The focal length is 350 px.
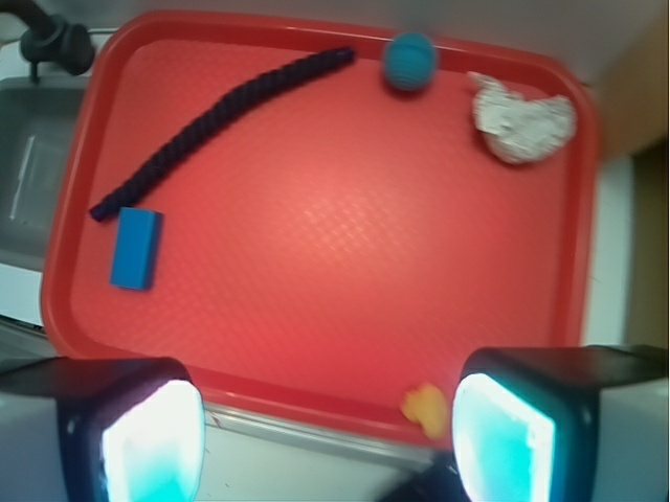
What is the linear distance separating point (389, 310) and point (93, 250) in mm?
254

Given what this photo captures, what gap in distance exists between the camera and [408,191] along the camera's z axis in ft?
0.913

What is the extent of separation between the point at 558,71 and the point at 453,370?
255 mm

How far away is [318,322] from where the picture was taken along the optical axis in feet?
0.899

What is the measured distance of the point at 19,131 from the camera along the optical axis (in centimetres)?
30.6

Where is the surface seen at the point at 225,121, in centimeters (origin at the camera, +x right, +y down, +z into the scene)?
(-7.7, -11.2, 28.5)

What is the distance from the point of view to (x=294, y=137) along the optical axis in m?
0.286

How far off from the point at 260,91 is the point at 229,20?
7.3 centimetres

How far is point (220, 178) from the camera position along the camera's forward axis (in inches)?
11.23

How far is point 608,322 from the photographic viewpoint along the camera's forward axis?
0.838ft

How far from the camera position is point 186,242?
0.283m

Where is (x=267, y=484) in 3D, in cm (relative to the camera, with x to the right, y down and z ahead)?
(-3.9, 17.7, 25.8)

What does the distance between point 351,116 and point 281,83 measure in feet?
0.211

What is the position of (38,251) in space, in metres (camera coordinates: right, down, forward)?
(-0.253, -0.004, 0.295)

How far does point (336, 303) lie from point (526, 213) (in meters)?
0.167

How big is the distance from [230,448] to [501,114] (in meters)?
0.333

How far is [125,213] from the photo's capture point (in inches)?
10.91

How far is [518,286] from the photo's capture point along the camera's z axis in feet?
0.858
